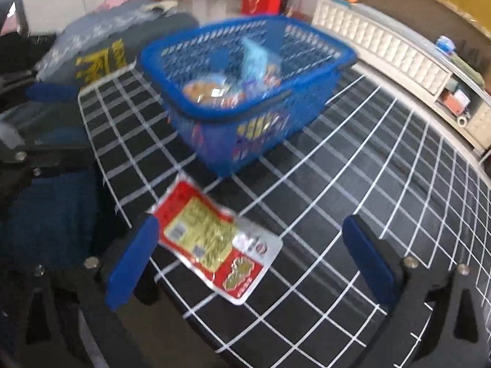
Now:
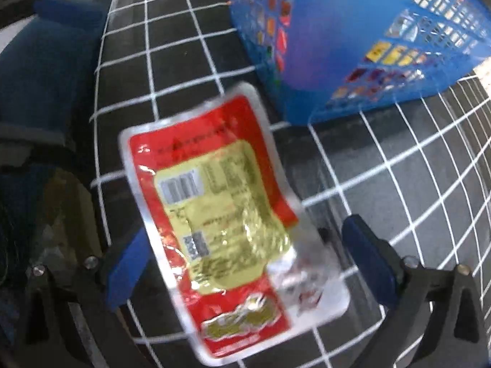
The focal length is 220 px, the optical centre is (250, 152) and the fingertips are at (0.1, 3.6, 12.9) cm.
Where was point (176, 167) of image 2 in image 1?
[170, 224]
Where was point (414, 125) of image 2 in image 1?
[299, 147]
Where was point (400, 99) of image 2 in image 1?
[285, 137]
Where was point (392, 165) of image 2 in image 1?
[288, 176]
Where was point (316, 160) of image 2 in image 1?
[241, 190]
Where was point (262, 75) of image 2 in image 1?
[200, 158]
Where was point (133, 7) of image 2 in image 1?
[105, 130]
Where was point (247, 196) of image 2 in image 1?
[207, 220]
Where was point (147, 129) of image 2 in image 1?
[153, 209]
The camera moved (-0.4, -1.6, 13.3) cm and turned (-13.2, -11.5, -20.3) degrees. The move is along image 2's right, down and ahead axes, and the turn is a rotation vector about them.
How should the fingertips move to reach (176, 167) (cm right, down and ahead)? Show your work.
Match in image 1: (170, 224)
Lens distortion: too large to triangulate
Depth: about 11.9 cm
Right of the camera: about -4.2 cm
Down from the camera: about 0.9 cm
Offset = (right, down, depth) - fingertips = (-4.2, 0.9, 11.9) - (0.1, 3.6, 12.9) = (-4.3, -2.7, -1.0) cm
Would the fingertips close on that exact spot? no
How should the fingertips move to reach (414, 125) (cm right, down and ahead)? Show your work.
Match in image 1: (299, 147)
Lens distortion: too large to triangulate
Depth: about 15.4 cm
Right of the camera: about 14.4 cm
Down from the camera: about -2.4 cm
Offset = (right, down, depth) - fingertips = (14.4, -2.4, 15.4) - (0.1, 3.6, 12.9) = (14.3, -6.0, 2.5) cm
Would the fingertips close on that exact spot? no
